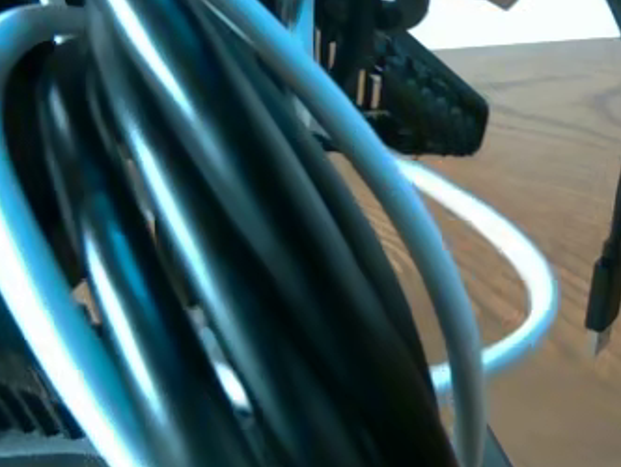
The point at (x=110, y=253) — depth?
6.1 cm.
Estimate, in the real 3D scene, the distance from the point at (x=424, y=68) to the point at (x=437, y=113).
1.1 cm.
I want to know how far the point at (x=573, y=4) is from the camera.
64.5 cm.
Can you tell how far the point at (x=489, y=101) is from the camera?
72.5 cm.
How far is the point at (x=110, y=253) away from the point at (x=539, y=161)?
57.4 cm.
